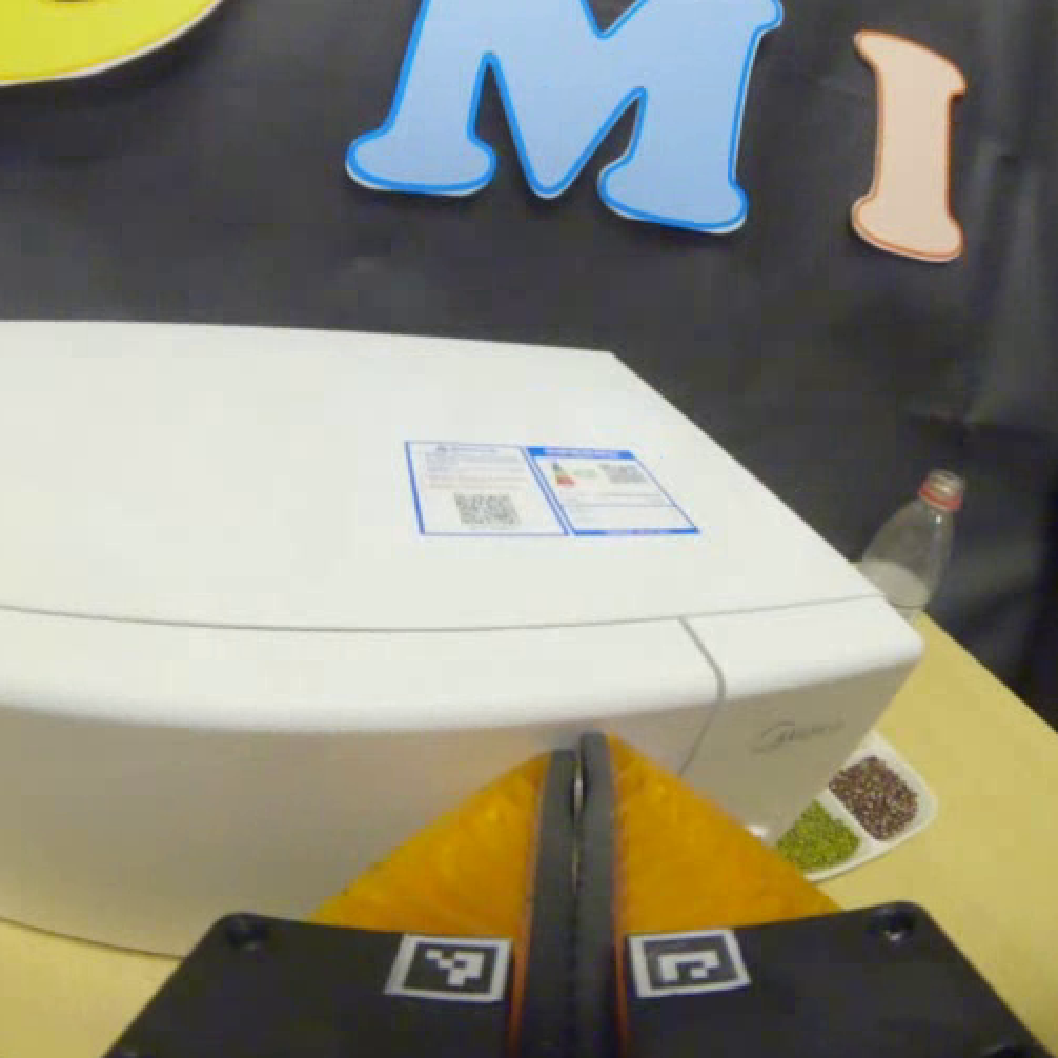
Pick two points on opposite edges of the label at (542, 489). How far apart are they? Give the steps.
Physical span ≈ 8.9 cm
Edges: (413, 489), (661, 489)
Span in the image = 661 - 413 = 248 px
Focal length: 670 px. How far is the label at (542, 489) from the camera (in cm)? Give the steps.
Distance from the camera = focal length * physical span / span in the image = 670 * 8.9 / 248 = 24.0 cm
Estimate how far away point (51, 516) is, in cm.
15.6
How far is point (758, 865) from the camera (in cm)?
8.8
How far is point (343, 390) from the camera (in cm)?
28.1
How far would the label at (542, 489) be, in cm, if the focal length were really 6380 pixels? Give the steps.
Distance from the camera = focal length * physical span / span in the image = 6380 * 8.9 / 248 = 229.0 cm
